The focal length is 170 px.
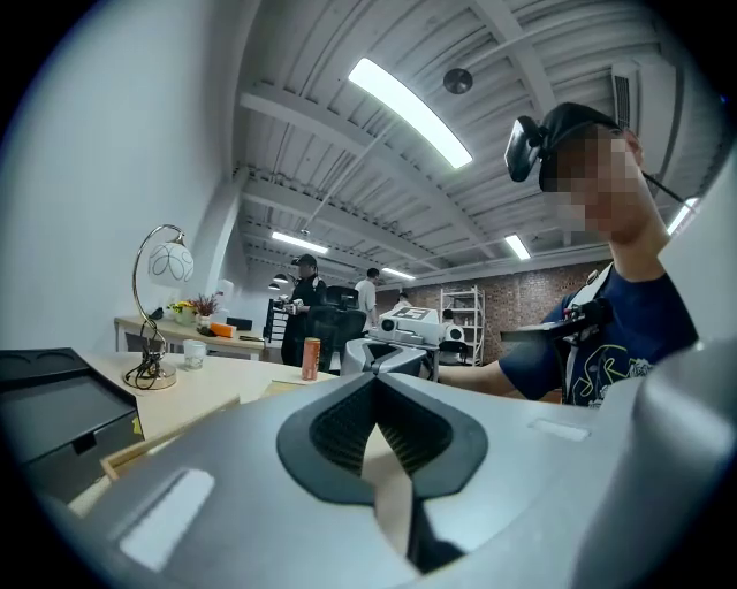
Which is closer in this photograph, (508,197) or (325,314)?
(325,314)

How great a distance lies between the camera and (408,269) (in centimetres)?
475.4

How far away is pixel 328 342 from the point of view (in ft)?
4.559

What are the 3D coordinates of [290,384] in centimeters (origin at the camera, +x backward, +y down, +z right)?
(-48.1, 28.6, -25.0)

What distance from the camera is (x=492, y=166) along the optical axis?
1612mm

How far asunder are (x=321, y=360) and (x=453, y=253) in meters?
3.773

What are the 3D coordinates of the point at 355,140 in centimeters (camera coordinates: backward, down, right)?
(-136.1, -148.6, -14.9)

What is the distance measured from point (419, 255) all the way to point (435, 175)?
207.4 centimetres

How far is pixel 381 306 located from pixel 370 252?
154.9 cm

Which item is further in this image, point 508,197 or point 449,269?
point 449,269

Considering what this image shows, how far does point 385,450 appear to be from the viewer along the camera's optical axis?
10.17 inches

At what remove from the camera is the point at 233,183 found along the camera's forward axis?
175.2cm

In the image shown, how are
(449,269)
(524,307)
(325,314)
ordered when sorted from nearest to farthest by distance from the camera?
(325,314) < (524,307) < (449,269)

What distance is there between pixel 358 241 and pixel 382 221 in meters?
0.871

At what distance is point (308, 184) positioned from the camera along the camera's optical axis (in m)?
2.310

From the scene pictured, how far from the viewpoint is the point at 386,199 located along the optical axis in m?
2.596

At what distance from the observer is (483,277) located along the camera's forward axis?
12.352 feet

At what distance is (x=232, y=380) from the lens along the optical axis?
1.366ft

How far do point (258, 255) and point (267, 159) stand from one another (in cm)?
316.5

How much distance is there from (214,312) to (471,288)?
15.536 feet

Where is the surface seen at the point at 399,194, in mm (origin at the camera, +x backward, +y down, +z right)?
(-2455, -1530, 437)

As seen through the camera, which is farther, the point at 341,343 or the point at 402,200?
the point at 402,200

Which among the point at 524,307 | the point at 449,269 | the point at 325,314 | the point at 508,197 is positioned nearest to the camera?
the point at 325,314
